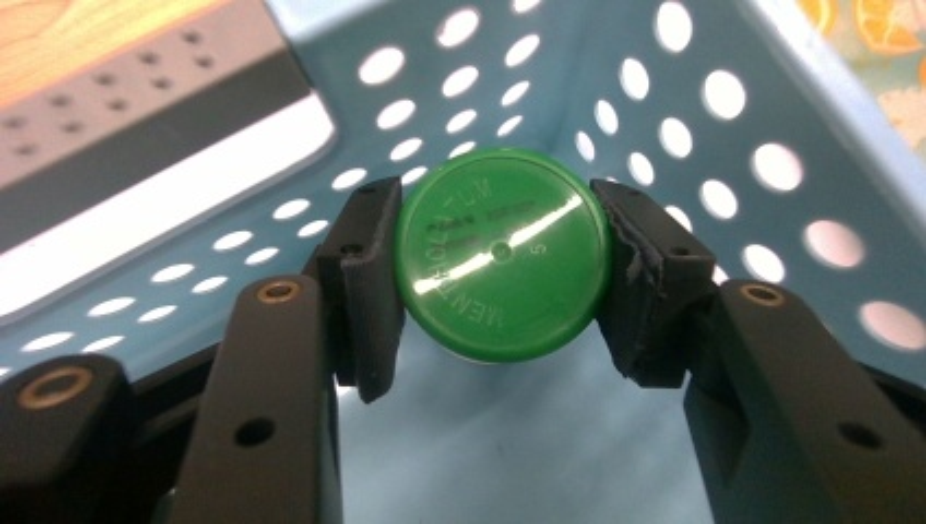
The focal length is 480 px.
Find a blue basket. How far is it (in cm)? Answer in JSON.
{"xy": [693, 99], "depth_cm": 8.6}
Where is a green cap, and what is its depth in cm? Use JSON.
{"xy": [503, 239], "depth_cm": 8.1}
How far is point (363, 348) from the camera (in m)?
0.081
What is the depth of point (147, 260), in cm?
9.7
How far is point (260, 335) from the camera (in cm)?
6.5
